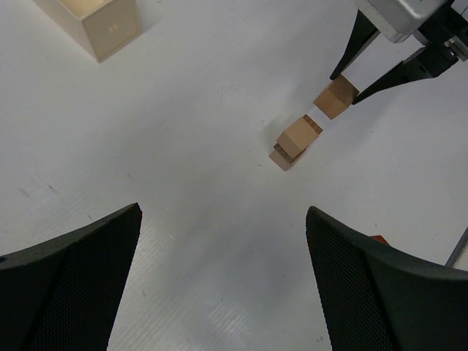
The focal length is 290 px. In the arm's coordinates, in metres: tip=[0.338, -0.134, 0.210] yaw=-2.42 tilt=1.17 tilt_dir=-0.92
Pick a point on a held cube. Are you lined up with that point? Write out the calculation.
Held cube: at (335, 99)
Spot straight below the gripper: (201, 238)
Offset right in the image ≈ 0.128 m
Offset up in the image ≈ 0.138 m
Image right, in the arm's axes = (cos(yaw), sin(yaw)) = (cos(-2.42), sin(-2.42)) = (-0.751, -0.661)
Image up, in the arm's axes = (-sin(yaw), cos(yaw)) = (0.661, -0.751)
Move = offset right * image right + offset up * image up = 0.128 * (-0.751, -0.661) + 0.138 * (0.661, -0.751) = (-0.005, -0.188) m
New position = tip + move = (0.338, -0.134) + (-0.005, -0.188) = (0.333, -0.322) m
Distance to move = sqrt((-0.005)^2 + (-0.188)^2) = 0.188 m
Lined up (within 0.02 m)? 0.188 >= 0.02, so no
